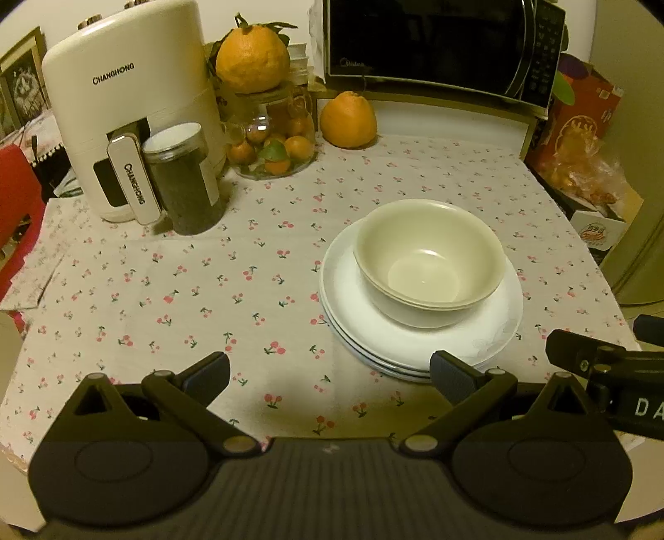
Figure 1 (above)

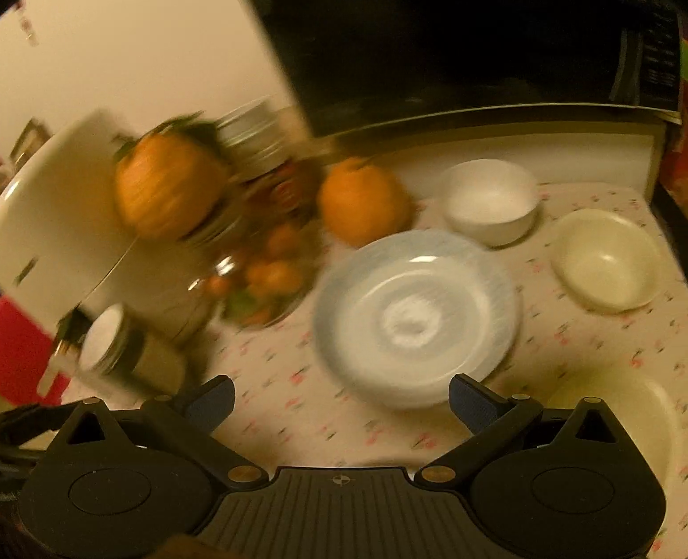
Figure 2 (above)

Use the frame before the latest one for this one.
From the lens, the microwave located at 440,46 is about 37.8cm away.
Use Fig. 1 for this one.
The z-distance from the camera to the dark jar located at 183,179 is 29.6cm.
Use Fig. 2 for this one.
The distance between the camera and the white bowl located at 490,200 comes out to 34.5cm.
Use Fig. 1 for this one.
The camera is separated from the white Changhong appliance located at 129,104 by 25.7cm.
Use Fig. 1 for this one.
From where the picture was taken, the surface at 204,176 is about 31.3cm away.
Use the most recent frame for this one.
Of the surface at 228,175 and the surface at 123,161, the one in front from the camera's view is the surface at 123,161.
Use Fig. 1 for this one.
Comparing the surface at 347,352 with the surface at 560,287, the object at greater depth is the surface at 560,287.
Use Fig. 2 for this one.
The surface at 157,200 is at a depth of 22.8cm.
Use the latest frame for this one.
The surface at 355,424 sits 24.6cm from the camera.
